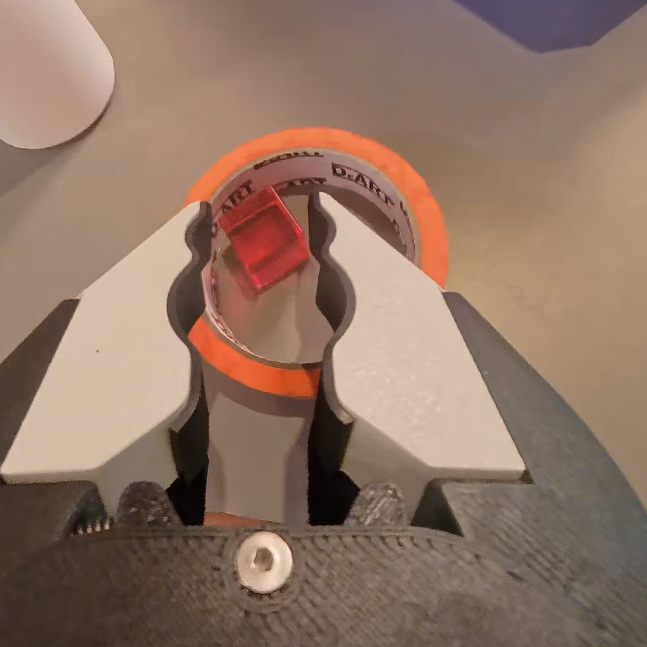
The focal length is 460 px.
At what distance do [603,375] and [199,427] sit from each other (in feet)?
0.443

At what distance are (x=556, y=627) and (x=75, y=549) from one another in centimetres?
5.0

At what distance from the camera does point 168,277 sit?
0.094 meters

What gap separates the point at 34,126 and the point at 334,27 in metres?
0.148

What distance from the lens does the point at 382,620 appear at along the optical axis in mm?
53

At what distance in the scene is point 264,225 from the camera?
17.2 cm

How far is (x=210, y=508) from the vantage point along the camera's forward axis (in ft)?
0.552

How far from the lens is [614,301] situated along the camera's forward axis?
17.2 centimetres

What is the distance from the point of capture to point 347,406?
0.248 ft

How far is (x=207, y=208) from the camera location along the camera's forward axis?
12.0 cm

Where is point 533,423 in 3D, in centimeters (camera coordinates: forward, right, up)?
(7.7, 3.0, -1.4)

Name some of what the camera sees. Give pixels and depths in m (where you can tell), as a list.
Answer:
- orange tape roll [367, 159]: 0.161 m
- grey table [487, 176]: 0.183 m
- small clear red cube [263, 245]

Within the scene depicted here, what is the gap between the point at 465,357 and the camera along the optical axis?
8.5 centimetres

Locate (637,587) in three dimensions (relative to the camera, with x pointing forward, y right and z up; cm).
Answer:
(6.2, 3.4, -2.8)
